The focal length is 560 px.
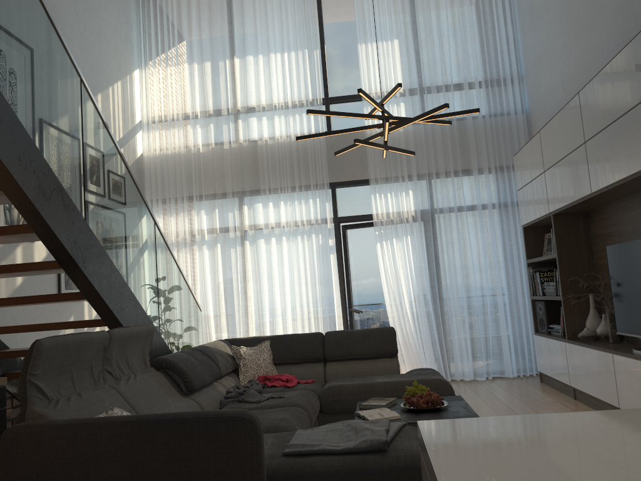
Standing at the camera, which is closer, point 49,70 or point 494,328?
point 49,70

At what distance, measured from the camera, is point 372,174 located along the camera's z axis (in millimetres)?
6639

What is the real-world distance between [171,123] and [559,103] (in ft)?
14.8

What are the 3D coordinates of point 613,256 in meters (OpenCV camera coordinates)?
(2.28, 0.12, 4.31)

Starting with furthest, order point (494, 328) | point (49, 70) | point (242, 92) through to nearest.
point (242, 92) → point (494, 328) → point (49, 70)

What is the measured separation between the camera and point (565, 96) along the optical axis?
17.8 ft

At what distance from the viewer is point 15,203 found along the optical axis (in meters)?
2.65

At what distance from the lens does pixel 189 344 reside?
4842 mm

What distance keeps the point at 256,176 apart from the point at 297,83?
1255 mm

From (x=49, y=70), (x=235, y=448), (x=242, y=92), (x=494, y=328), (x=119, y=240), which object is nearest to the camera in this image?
(x=235, y=448)

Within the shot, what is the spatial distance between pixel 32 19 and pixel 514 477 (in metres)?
3.14

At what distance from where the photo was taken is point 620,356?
154 inches

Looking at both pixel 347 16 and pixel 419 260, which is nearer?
pixel 419 260

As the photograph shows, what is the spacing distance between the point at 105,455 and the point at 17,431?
38cm

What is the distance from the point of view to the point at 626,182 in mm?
3663

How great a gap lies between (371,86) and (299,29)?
1.20m

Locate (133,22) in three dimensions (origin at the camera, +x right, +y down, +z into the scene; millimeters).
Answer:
(-2422, -2828, 7196)

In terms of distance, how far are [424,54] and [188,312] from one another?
4283 millimetres

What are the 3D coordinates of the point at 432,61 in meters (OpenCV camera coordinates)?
(1.36, -2.17, 6.72)

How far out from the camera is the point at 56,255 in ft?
9.69

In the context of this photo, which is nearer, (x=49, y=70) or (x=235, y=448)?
(x=235, y=448)

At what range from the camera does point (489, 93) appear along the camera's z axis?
6627 mm

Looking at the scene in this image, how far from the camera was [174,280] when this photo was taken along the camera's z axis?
460 cm
